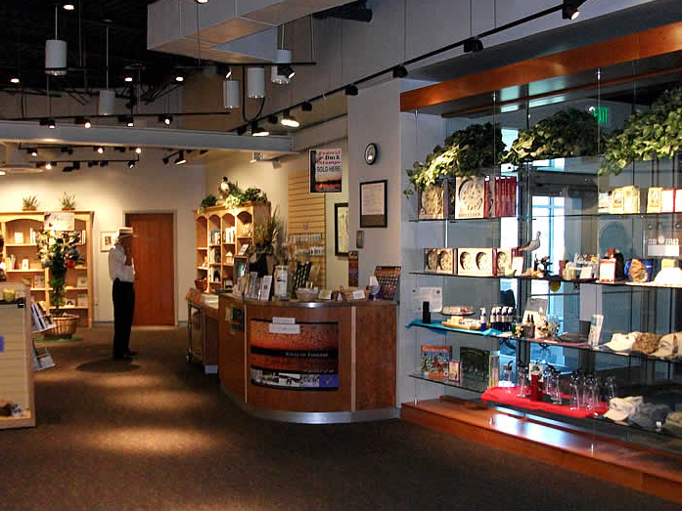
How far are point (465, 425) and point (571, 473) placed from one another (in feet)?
3.96

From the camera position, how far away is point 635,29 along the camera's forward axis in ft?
18.5

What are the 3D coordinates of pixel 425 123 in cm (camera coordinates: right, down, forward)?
(82, -128, 726)

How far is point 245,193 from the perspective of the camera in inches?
487

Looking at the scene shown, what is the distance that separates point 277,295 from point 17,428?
2702mm

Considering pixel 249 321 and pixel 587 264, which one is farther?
pixel 249 321

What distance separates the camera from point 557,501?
4.81 meters

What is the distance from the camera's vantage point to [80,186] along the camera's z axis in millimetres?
15201

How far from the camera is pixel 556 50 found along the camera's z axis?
618 cm

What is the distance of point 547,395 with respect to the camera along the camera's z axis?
6.19 m

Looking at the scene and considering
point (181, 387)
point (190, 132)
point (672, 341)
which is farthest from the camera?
point (190, 132)

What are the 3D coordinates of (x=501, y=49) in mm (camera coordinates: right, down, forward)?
(1319, -1698, 6160)

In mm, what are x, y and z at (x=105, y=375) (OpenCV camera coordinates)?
(-3037, 1550, 9501)

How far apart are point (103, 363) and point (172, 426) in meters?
4.02

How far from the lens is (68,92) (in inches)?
517

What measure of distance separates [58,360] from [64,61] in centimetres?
528

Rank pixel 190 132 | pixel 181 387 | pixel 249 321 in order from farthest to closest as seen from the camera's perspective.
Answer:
pixel 190 132 > pixel 181 387 > pixel 249 321

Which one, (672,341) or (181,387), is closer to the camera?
(672,341)

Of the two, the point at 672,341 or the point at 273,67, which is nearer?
the point at 672,341

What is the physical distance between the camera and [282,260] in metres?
11.2

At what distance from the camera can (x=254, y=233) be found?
38.8ft

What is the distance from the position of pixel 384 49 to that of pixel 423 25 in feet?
2.18

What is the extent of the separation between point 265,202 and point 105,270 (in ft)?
16.0
